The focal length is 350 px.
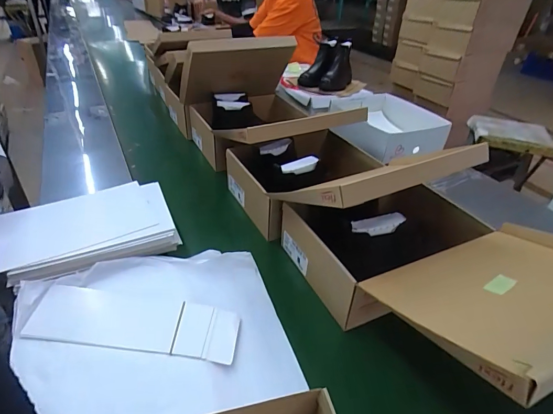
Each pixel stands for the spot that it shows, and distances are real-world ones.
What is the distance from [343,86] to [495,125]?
919 millimetres

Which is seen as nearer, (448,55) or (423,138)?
(423,138)

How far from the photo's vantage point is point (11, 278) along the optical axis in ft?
1.992

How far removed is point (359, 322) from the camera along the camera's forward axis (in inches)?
25.58

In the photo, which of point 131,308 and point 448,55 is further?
point 448,55

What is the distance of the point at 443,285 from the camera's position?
0.536m

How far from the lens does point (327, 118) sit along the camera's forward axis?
2.801ft

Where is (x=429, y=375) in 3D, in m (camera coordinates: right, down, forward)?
(0.274, 0.303, 0.647)

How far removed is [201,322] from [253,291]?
0.394 ft

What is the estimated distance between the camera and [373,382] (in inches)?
26.71

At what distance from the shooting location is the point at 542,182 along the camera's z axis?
6.431 feet

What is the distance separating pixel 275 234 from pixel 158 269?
0.927 feet

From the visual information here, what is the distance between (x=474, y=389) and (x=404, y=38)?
2086 mm

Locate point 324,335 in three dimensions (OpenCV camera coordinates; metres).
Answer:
(0.099, 0.268, 0.734)

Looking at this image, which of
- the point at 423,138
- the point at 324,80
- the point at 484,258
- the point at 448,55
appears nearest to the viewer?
the point at 484,258

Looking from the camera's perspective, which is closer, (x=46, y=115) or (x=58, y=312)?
(x=58, y=312)

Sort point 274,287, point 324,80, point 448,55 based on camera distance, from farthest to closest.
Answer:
point 448,55
point 324,80
point 274,287

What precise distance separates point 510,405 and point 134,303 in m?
0.648

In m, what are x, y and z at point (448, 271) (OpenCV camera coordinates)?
(0.272, 0.102, 0.567)

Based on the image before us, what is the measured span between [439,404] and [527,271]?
273 millimetres

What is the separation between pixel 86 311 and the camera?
1.977 feet

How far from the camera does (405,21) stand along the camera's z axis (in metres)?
2.153

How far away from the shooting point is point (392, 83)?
8.013 feet
